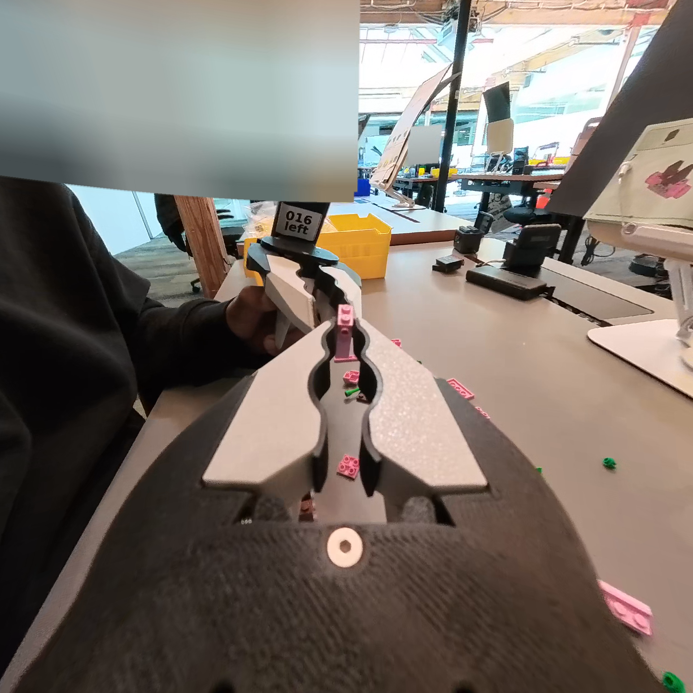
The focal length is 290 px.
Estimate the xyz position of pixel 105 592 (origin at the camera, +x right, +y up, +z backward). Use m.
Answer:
(-0.040, -0.040, -0.048)

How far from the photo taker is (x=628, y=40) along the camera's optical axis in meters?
4.80

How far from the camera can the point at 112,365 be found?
0.24 meters

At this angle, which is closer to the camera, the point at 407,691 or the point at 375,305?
the point at 407,691

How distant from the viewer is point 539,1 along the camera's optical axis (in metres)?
4.76

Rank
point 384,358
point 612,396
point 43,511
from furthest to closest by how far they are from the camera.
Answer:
point 612,396 > point 43,511 > point 384,358

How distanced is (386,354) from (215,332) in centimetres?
25.2

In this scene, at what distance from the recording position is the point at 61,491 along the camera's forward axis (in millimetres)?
194

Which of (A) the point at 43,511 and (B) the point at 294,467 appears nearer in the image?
(B) the point at 294,467

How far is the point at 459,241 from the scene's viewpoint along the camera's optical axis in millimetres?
749

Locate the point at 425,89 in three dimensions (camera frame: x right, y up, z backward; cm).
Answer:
(32.1, 104.9, -118.8)

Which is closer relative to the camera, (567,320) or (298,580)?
(298,580)

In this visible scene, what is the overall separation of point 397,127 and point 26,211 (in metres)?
1.47

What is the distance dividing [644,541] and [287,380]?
252 mm

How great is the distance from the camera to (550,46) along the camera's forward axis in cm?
499.0

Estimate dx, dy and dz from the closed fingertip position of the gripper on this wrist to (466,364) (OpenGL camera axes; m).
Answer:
(0.144, -0.035, -0.197)

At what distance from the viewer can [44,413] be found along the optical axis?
0.655 ft

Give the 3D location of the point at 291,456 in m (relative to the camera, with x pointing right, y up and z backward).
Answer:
(-0.013, -0.026, -0.069)

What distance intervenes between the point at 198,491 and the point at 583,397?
0.36 metres

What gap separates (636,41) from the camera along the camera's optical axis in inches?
190.97

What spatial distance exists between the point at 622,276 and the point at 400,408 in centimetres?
327.0

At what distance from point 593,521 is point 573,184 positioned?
1.316 feet

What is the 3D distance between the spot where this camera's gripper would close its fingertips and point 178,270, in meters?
3.62

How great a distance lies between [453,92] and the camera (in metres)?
1.37

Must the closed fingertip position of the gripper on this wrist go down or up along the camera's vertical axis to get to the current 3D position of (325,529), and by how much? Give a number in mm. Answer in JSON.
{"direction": "down", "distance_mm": 47}

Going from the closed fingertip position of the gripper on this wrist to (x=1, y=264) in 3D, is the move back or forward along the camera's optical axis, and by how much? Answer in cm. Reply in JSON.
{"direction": "forward", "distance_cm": 3.9}

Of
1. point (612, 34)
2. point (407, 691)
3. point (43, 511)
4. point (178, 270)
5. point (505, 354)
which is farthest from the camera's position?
point (612, 34)
